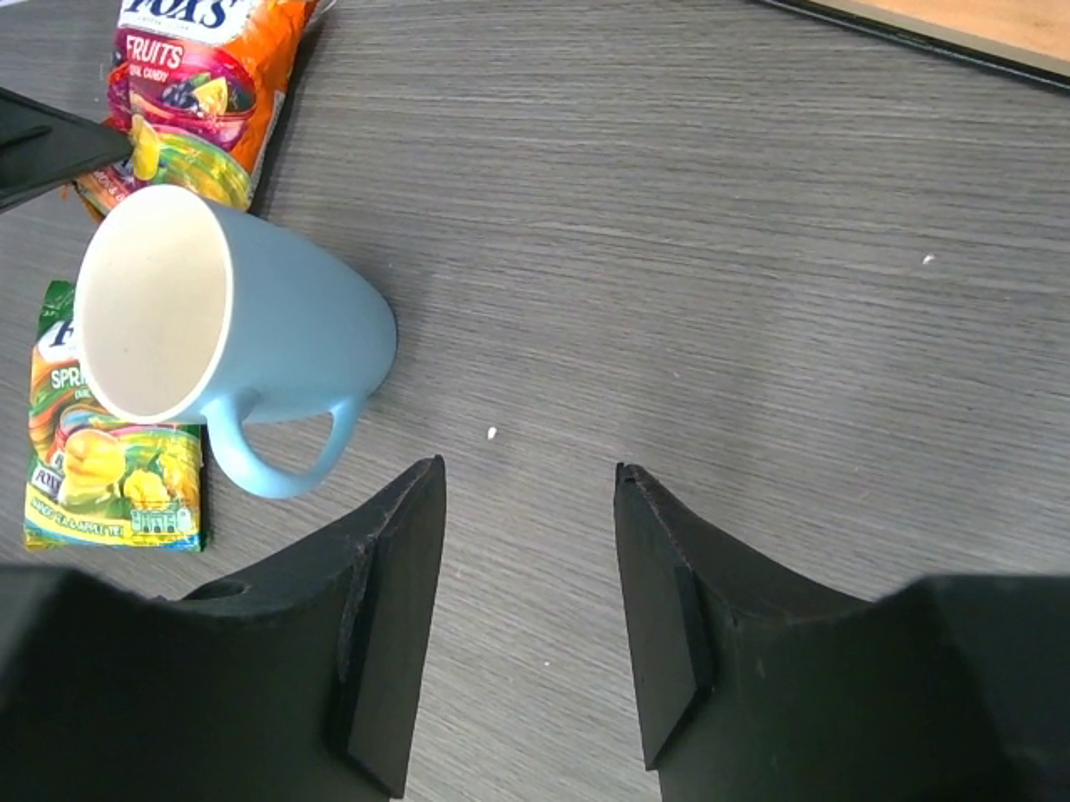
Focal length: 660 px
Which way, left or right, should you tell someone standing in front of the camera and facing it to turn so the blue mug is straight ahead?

right

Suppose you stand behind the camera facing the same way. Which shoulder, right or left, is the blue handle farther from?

right

